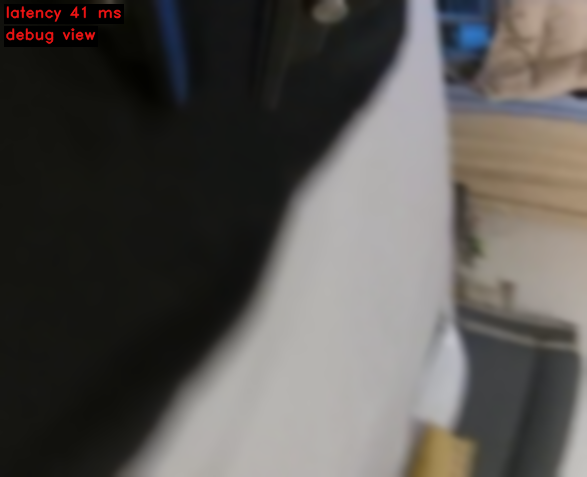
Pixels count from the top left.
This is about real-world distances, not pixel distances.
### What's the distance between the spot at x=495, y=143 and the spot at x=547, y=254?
0.63 meters

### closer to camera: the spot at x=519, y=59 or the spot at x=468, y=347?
the spot at x=519, y=59

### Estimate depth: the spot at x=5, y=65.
0.08 meters

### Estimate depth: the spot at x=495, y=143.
1.78 meters

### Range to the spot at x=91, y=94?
0.10 meters

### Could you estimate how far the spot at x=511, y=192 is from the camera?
1.96 meters

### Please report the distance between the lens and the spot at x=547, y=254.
1.94 meters

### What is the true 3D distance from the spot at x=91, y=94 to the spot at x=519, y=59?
1.46 meters

